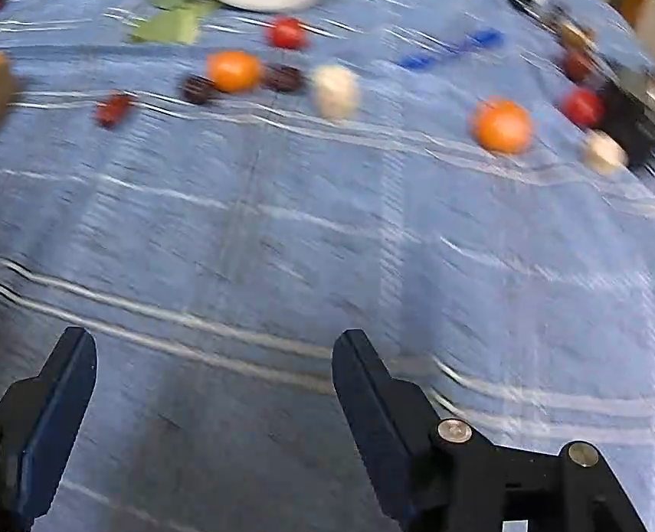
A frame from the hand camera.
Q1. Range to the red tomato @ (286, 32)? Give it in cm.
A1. 32.6 cm

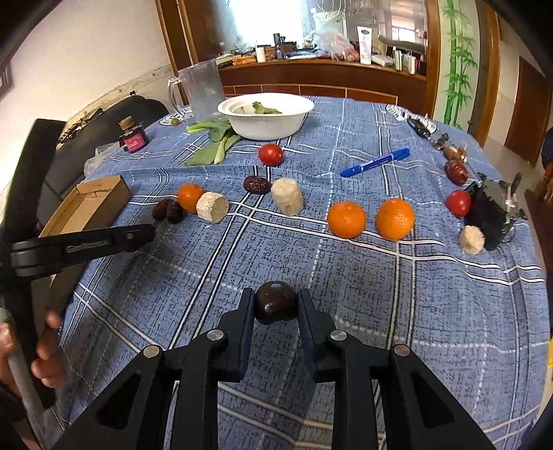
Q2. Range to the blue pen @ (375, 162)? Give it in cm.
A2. 23.6 cm

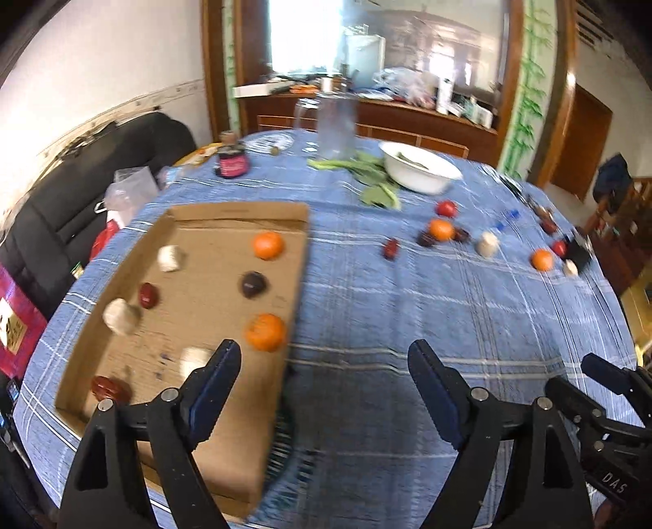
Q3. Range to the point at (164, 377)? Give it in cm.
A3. 17.1 cm

